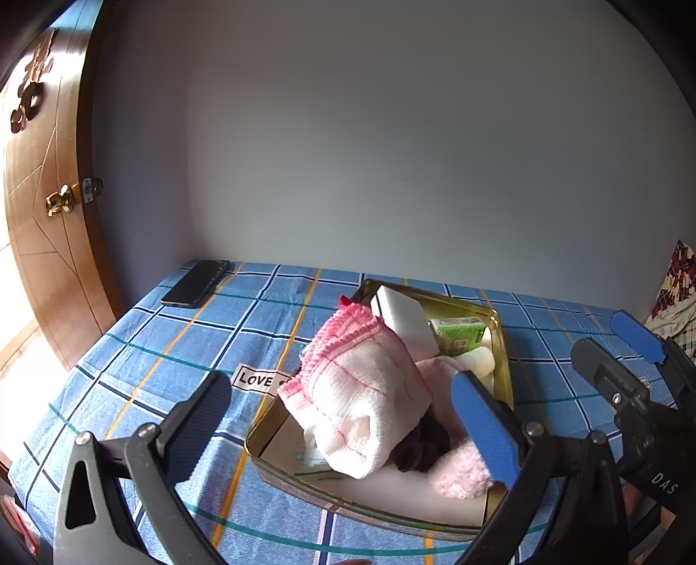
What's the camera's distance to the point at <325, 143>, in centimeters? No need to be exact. 38cm
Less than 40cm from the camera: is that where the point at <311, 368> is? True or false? true
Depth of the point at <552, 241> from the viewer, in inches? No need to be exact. 16in
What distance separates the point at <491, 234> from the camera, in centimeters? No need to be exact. 42cm
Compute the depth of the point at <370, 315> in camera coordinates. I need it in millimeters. 219mm
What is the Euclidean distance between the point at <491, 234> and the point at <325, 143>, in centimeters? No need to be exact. 33cm
